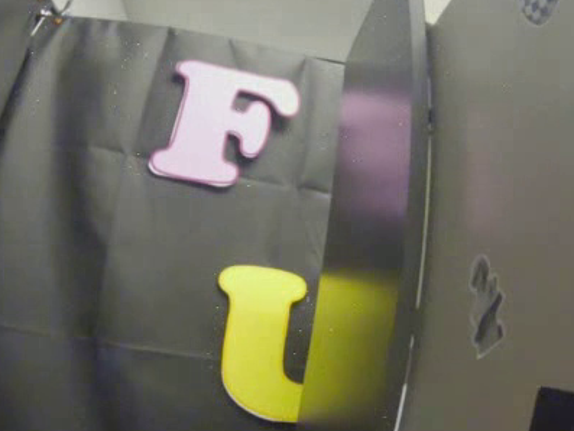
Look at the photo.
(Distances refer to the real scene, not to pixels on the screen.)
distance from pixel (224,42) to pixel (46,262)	76.0 cm
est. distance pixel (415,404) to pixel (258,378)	56.8 cm
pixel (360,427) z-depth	35.3 cm
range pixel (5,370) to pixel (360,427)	68.3 cm
